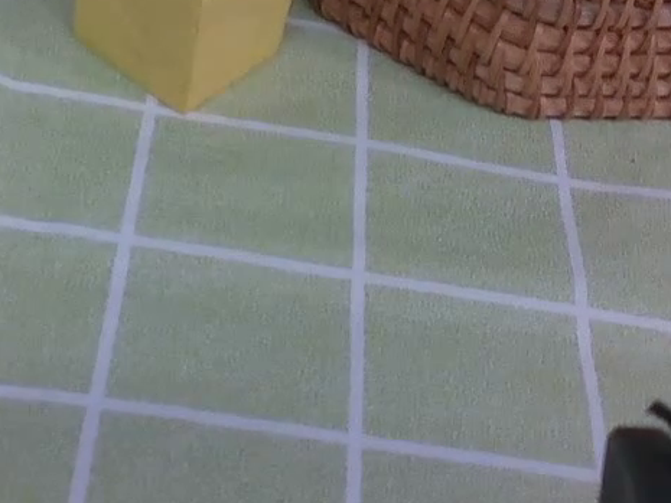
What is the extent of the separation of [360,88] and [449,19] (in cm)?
2.8

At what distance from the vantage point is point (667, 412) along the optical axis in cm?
26.3

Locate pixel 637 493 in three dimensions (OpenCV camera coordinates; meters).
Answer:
(0.023, 0.018, 0.101)

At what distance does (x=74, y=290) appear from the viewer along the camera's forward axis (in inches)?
9.93

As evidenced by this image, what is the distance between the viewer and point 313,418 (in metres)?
0.25

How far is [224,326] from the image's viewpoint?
0.26 metres

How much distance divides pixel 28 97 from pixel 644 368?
0.472 ft

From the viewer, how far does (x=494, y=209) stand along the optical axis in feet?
0.97

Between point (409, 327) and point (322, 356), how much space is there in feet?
0.07

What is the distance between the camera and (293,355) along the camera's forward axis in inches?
10.05

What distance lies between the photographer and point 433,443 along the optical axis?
25.0 centimetres

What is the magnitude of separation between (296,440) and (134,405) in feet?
0.10

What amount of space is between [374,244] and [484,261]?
0.080 feet

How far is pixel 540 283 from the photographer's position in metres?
0.28

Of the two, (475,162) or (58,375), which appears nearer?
(58,375)

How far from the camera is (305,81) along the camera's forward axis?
0.31 metres

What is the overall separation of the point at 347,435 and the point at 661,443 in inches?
5.49

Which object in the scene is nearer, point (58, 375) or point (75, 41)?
point (58, 375)

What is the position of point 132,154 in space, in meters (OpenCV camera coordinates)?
(-0.044, -0.021, 0.279)

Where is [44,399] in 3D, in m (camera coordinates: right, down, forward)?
(-0.053, 0.027, 0.235)
